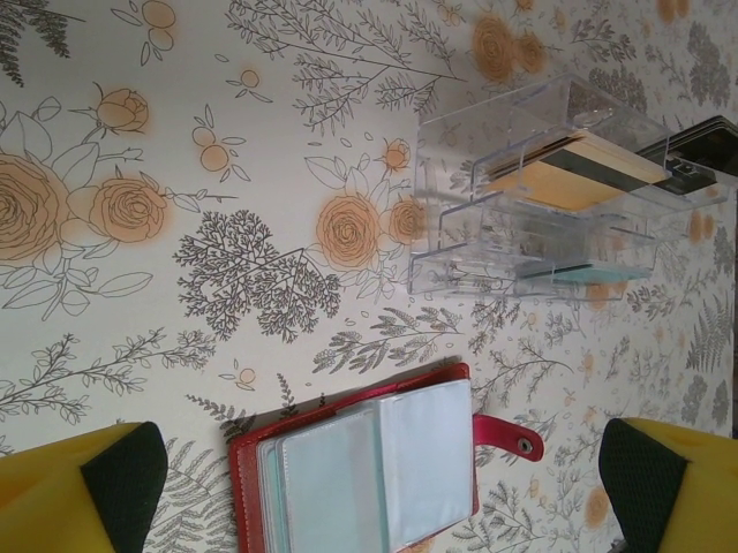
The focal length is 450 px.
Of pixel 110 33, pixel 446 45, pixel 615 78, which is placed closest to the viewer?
pixel 110 33

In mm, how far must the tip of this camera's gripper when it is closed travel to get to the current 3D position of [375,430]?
157

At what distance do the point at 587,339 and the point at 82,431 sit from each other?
36.8cm

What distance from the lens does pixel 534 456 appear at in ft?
0.931

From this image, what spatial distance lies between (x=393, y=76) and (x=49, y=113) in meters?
0.170

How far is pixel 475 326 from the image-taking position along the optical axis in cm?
30.5

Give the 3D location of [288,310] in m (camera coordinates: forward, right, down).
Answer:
(0.226, -0.042, 0.017)

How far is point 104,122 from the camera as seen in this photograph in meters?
0.177

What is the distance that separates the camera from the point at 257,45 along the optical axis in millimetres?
211

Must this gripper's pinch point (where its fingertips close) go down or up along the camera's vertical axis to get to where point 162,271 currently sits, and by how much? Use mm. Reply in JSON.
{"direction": "up", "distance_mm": 37}

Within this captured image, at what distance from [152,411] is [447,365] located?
17.4 cm

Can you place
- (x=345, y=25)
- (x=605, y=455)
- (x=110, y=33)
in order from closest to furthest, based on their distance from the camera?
(x=605, y=455)
(x=110, y=33)
(x=345, y=25)

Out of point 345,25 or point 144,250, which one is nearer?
point 144,250

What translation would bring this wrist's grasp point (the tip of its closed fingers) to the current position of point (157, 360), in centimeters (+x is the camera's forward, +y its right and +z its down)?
(9.8, -9.4, 0.1)

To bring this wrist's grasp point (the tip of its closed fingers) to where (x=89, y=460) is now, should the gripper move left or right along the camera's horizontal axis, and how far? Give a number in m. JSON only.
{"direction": "left", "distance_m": 0.048}

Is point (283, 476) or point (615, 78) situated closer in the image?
point (283, 476)

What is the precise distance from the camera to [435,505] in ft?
0.900

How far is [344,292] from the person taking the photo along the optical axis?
0.244 m

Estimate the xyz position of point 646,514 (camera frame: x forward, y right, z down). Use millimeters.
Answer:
(79, 48, 42)

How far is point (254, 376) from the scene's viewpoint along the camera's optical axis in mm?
217

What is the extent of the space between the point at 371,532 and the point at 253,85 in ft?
0.796

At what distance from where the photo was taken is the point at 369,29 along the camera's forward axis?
247 millimetres

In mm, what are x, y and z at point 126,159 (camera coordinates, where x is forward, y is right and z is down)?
(182, -101, -48)

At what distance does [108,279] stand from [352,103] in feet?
0.487

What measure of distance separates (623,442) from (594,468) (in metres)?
0.381

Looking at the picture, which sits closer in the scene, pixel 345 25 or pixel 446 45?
pixel 345 25

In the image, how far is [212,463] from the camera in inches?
8.13
